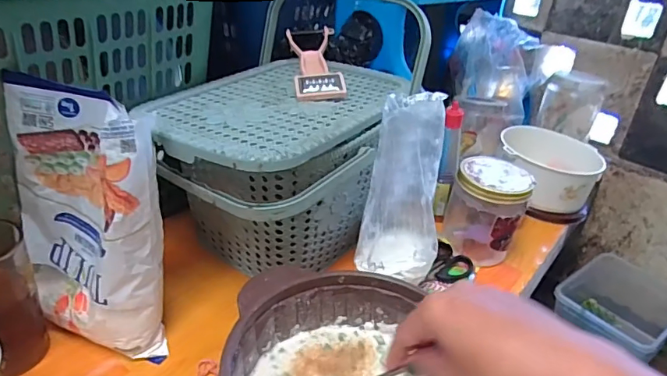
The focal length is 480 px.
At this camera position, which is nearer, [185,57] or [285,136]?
[285,136]

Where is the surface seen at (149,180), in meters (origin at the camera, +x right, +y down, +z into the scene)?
(-0.156, -0.006, 0.407)

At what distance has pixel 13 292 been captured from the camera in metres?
0.417

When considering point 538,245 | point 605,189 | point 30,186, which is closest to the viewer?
point 30,186

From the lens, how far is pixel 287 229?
50.1 centimetres

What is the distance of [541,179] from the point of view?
68.9 cm

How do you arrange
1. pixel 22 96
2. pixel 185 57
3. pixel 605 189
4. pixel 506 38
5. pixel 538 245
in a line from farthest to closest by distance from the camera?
pixel 605 189, pixel 506 38, pixel 538 245, pixel 185 57, pixel 22 96

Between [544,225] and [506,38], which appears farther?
[506,38]

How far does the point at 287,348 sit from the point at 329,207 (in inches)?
5.97

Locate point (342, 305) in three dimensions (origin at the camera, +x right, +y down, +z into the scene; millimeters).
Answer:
(9, 116, 472)

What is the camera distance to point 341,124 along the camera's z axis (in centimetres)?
48.4

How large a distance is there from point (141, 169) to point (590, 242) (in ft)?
3.010

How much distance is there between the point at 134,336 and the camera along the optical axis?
448 mm

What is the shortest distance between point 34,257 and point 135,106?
181 mm

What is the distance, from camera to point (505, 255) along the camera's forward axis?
2.044ft

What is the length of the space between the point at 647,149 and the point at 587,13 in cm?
27.8

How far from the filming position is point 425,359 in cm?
34.7

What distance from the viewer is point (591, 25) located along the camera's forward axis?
88.5 cm

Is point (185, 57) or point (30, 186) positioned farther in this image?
point (185, 57)

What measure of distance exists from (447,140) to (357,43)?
0.679ft

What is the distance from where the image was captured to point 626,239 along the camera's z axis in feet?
3.075

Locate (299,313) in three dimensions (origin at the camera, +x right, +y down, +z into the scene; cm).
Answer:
(-3.3, 12.1, 46.0)

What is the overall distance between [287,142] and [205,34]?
22.0cm
